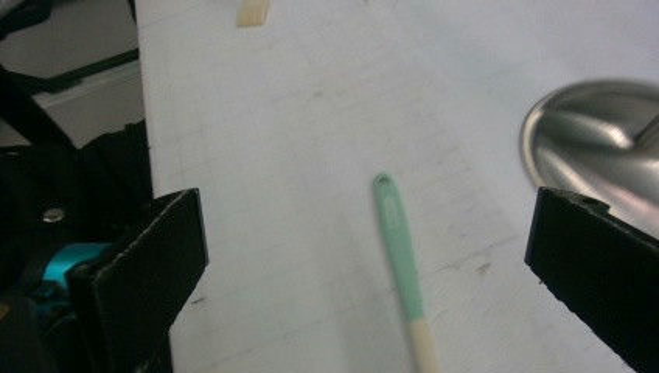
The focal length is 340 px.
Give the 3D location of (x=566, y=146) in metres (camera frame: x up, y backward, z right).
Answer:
(0.029, -0.247, 0.175)

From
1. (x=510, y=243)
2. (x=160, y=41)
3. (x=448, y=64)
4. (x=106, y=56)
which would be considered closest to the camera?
(x=510, y=243)

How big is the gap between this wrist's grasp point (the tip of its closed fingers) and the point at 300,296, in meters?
0.135

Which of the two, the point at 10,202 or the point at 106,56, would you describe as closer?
the point at 10,202

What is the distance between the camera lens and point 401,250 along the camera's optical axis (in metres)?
0.230

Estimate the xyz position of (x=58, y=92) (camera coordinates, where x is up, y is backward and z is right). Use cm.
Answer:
(38.2, -137.1, -111.0)

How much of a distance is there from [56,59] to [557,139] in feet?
6.242

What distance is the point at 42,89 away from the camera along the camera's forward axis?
1367mm

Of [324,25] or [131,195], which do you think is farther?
[131,195]

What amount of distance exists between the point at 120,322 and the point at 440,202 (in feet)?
0.715

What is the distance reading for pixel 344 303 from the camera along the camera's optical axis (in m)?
0.219

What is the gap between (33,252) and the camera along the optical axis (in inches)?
12.47

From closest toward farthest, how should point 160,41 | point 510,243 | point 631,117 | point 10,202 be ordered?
1. point 510,243
2. point 631,117
3. point 10,202
4. point 160,41

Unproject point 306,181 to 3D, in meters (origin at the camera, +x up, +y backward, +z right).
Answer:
(0.004, -0.269, -0.018)

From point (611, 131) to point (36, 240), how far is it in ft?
1.652

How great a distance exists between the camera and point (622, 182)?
225 millimetres

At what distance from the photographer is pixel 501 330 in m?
0.199

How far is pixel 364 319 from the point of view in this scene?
21.3cm

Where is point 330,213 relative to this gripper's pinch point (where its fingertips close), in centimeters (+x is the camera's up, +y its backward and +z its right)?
(-1.4, -14.0, -0.8)

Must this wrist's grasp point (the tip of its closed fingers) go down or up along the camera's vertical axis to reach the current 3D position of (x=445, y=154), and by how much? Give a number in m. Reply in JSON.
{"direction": "up", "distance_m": 0.031}

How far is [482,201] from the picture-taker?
24.0 cm

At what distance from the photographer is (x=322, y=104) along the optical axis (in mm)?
306

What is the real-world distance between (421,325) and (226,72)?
0.969ft

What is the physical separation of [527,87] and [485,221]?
0.435 feet

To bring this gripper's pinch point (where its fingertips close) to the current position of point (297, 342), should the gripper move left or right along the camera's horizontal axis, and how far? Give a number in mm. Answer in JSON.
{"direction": "left", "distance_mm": 29}

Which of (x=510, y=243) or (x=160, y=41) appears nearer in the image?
(x=510, y=243)

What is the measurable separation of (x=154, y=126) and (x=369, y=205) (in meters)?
0.222
